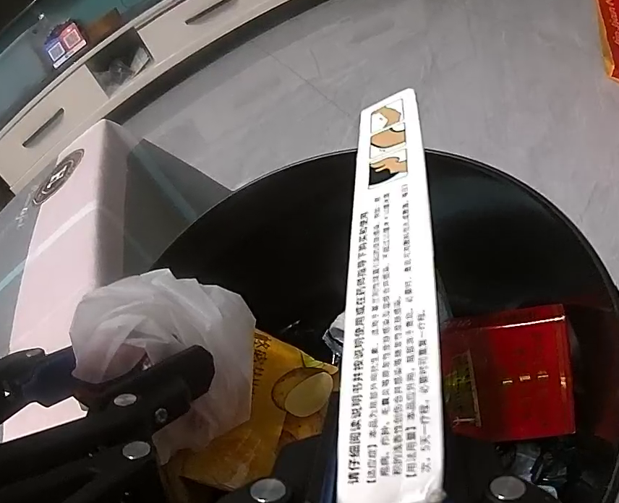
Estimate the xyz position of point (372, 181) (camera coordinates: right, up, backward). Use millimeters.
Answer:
(18, 20, -127)

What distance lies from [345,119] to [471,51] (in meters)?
0.397

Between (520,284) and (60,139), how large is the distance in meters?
1.902

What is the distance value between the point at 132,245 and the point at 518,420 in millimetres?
311

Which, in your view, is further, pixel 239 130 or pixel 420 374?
pixel 239 130

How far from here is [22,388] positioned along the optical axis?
0.129 m

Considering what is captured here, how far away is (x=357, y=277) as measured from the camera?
10.7cm

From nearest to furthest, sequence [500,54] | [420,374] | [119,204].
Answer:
[420,374] < [119,204] < [500,54]

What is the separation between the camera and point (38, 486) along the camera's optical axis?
69 mm

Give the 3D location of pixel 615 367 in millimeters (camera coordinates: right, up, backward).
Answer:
(92, -34, -109)

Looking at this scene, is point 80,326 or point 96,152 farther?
point 96,152

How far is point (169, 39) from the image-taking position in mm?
1578

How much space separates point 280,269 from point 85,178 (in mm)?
255

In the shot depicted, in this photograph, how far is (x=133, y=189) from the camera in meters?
0.433

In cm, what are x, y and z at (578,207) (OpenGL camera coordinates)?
(42.8, 8.1, -62.4)

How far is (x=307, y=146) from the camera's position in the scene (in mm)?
1030

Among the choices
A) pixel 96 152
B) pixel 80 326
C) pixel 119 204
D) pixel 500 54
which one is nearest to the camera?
pixel 80 326

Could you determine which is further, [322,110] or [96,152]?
[322,110]

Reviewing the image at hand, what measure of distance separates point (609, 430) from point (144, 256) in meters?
0.349

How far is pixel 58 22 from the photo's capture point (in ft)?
4.951

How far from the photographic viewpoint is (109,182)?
14.81 inches

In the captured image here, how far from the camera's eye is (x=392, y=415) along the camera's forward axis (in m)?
0.080
